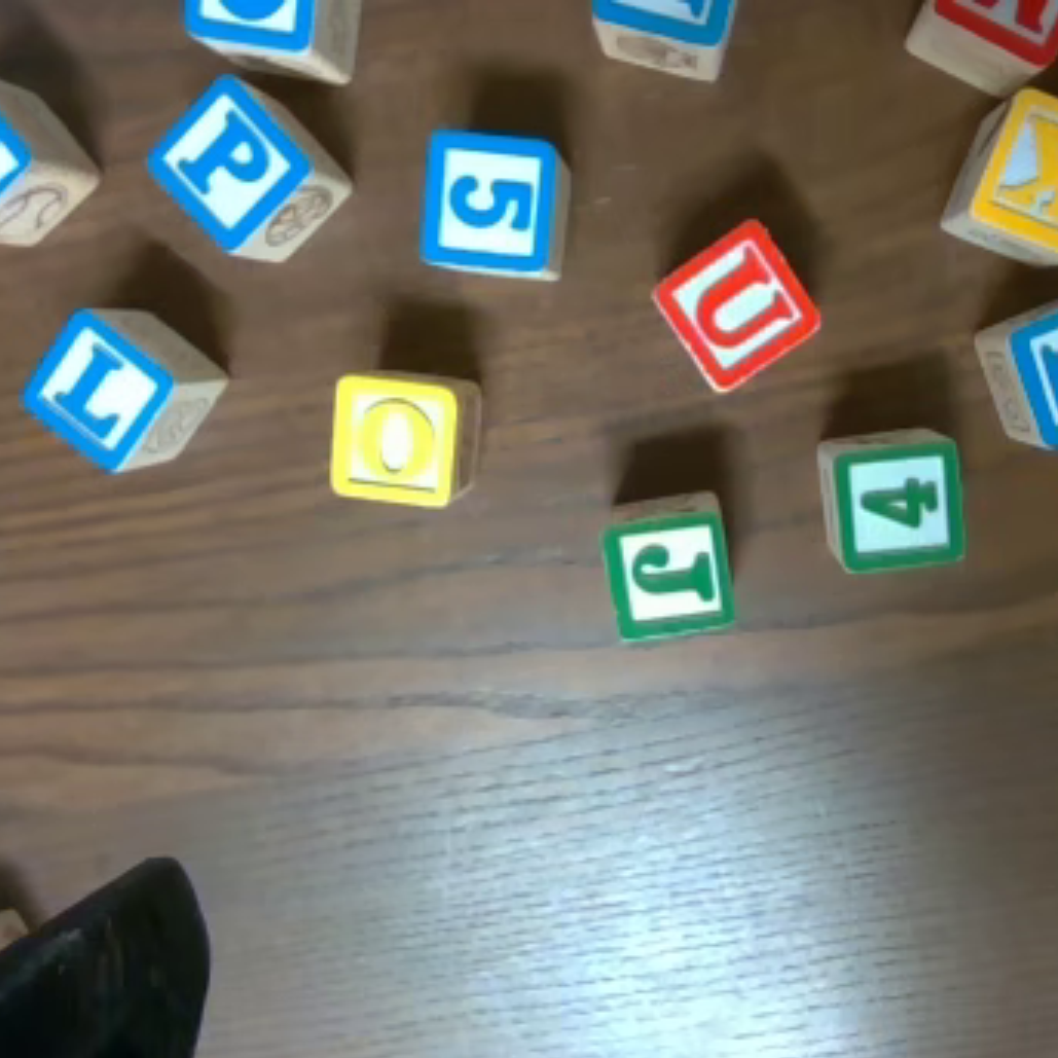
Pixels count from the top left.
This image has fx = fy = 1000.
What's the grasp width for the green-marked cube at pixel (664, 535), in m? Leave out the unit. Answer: 0.029
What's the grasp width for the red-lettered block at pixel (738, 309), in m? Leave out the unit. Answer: 0.030
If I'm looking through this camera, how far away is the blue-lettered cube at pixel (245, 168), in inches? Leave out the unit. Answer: 9.2
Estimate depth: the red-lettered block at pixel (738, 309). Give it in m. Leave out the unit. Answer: 0.237
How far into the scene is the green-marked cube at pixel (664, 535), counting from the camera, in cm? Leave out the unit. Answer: 24.8
